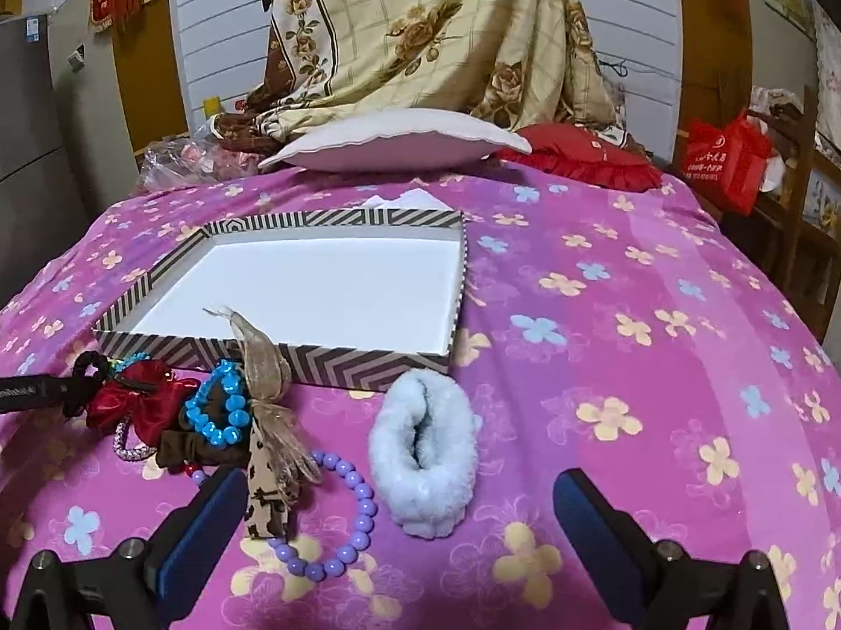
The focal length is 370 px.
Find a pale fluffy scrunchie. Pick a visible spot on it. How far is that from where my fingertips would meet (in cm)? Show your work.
Where the fingertips would meet: pixel (400, 465), depth ≈ 12.9 cm
Pale fluffy scrunchie: pixel (425, 451), depth ≈ 17.1 cm
Ahead = object depth - fingertip depth = 17.1 - 12.9 = 4.2 cm
Right of the fingertips ≈ 1.2 cm
Down from the fingertips ≈ 0.5 cm
Straight-line distance = √(ahead² + right² + down²) = √(4.2² + 1.2² + 0.5²) = 4.4 cm
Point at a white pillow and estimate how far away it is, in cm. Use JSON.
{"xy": [396, 141], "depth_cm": 49.4}
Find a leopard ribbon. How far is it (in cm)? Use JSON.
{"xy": [269, 469], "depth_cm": 16.3}
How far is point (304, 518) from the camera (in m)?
0.176
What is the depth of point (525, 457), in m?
0.193
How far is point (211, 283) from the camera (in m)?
0.361
